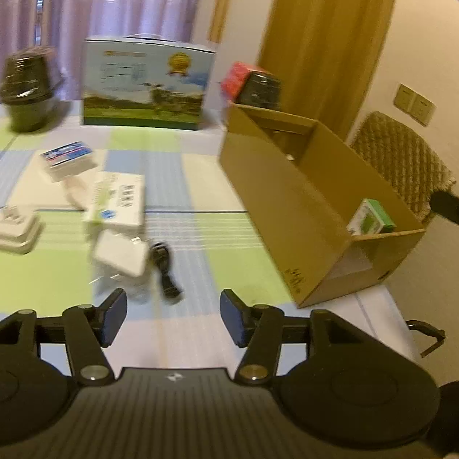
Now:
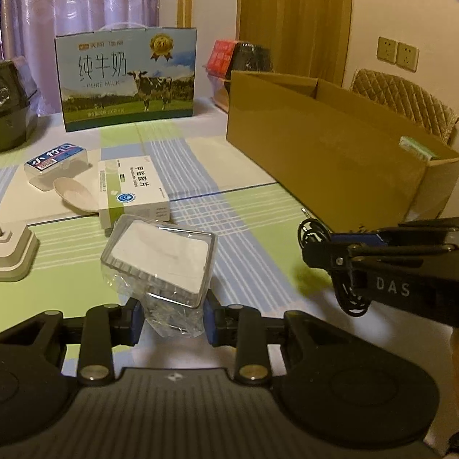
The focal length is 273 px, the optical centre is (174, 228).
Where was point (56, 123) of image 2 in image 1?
[74, 112]
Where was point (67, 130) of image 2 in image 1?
[83, 123]
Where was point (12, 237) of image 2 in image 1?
[24, 221]
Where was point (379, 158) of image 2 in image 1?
[319, 219]
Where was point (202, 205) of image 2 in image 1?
[174, 221]
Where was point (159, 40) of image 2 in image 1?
[179, 59]
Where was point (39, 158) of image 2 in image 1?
[54, 152]
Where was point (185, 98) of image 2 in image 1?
[192, 113]
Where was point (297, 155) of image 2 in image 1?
[264, 195]
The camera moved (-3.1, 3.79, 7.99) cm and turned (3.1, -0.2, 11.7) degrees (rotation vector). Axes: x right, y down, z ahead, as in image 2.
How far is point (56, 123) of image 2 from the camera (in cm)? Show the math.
Same point in image 1: (74, 112)
Lens distortion: too large to triangulate
Estimated depth ≈ 55.3 cm
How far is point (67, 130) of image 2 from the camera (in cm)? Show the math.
Same point in image 1: (83, 123)
Lens distortion: too large to triangulate
Estimated depth ≈ 49.8 cm
